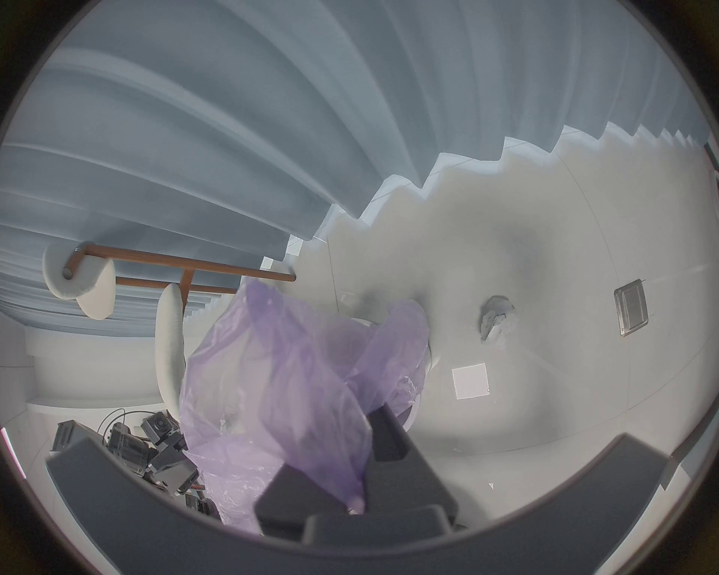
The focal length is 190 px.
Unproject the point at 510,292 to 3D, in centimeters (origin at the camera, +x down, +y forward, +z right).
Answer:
(0.9, 38.8, 35.9)

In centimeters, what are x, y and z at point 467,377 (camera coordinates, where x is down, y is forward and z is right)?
(22.1, 41.8, 27.0)

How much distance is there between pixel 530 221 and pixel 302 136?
1.797 ft

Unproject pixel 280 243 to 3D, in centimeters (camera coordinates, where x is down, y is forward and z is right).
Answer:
(-16.9, 69.5, -29.4)

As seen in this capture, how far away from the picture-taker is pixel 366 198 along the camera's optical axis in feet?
1.76

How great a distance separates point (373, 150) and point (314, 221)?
29.6 cm

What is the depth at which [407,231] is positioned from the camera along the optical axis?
52.8 centimetres

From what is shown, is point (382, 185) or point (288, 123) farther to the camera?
point (382, 185)

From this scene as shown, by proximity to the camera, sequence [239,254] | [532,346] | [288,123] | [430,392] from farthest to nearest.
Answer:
1. [239,254]
2. [430,392]
3. [532,346]
4. [288,123]

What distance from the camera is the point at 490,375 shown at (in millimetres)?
390

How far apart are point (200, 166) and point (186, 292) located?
33.0cm

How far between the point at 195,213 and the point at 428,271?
0.66 meters

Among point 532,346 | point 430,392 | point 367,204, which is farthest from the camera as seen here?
point 367,204

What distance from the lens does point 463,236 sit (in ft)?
1.48

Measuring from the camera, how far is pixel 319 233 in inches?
27.49

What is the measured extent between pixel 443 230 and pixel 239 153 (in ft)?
1.75

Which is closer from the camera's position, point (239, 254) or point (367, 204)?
point (367, 204)

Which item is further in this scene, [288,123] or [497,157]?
[497,157]

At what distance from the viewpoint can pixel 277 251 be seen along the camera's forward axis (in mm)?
707

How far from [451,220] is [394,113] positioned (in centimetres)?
30.0

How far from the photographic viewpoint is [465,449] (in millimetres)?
383

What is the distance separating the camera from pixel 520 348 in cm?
36.2

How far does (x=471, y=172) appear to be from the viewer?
437 millimetres
